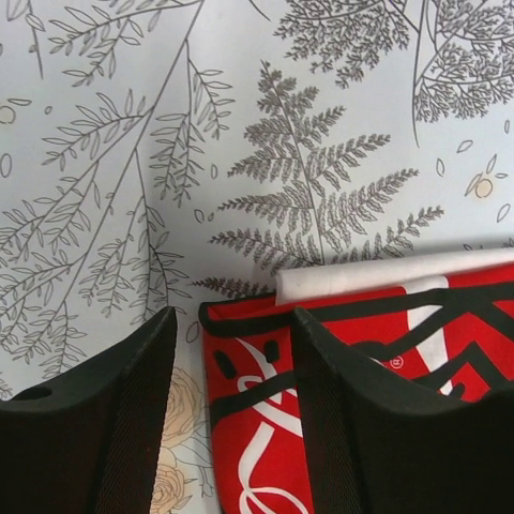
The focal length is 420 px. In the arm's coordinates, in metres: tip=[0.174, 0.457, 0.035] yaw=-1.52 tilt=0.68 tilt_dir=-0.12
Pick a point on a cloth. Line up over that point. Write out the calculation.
Cloth: at (463, 334)
Spot straight below the gripper: (232, 315)
Gap right in the picture ≈ 0.091 m
Gap up in the picture ≈ -0.013 m
Picture right, in the arm's axes = (cos(yaw), sin(yaw)) = (cos(-1.52), sin(-1.52)) = (0.051, -0.999)
Picture up, in the arm's axes = (-sin(yaw), cos(yaw)) = (0.999, 0.051)
Move = gap right × picture right + gap up × picture up = 0.091 × (0.051, -0.999) + (-0.013) × (0.999, 0.051) = (-0.008, -0.092) m
Goal = tip + move = (0.174, 0.457) + (-0.008, -0.092) = (0.166, 0.365) m
Length of the move = √((-0.008)² + (-0.092)²) = 0.092 m
Lined up to begin with (within 0.02 m)? 0.092 ≥ 0.02, so no
